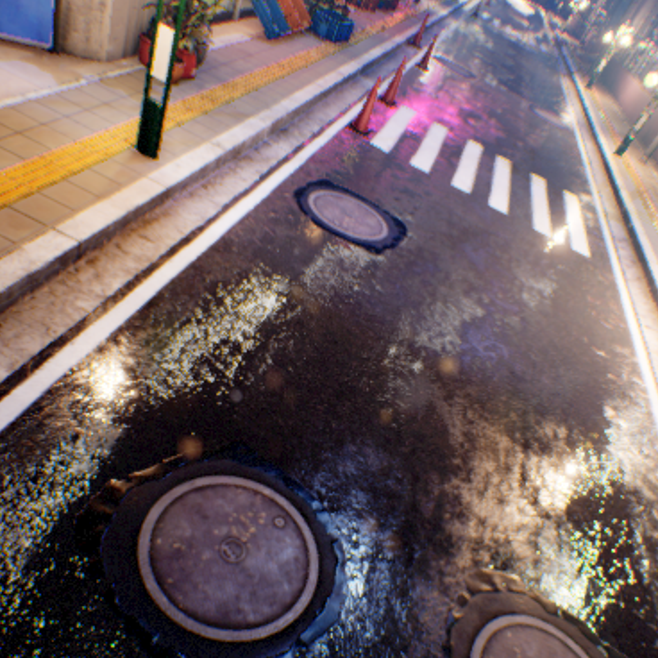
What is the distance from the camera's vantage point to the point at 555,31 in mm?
46919

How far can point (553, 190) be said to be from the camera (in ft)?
39.3

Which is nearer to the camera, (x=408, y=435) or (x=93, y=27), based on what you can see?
(x=408, y=435)

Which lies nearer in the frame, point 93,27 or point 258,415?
point 258,415

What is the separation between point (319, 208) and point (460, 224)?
8.08 feet

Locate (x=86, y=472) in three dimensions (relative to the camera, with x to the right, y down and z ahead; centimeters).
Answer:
(-139, 84, 322)

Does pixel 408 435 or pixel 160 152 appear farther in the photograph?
pixel 160 152

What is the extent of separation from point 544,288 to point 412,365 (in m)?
3.50

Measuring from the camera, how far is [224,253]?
5.57m

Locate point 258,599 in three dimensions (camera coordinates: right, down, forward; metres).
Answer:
(-0.39, 1.49, 2.98)

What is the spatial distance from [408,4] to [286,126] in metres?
17.7

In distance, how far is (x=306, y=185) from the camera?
7.50m

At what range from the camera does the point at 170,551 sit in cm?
303

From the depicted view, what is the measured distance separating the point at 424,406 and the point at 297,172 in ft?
13.3

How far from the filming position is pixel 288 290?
5.48m

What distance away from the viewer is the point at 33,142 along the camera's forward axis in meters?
5.39

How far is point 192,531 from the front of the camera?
125 inches

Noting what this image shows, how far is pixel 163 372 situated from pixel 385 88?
10.6 metres

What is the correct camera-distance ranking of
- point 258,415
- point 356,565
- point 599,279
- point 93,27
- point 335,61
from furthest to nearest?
1. point 335,61
2. point 599,279
3. point 93,27
4. point 258,415
5. point 356,565

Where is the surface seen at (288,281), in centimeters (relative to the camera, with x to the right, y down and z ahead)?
(-38, -42, 560)

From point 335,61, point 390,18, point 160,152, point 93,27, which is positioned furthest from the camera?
point 390,18

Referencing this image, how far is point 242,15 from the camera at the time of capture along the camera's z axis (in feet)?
38.1

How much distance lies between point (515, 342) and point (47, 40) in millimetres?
6138
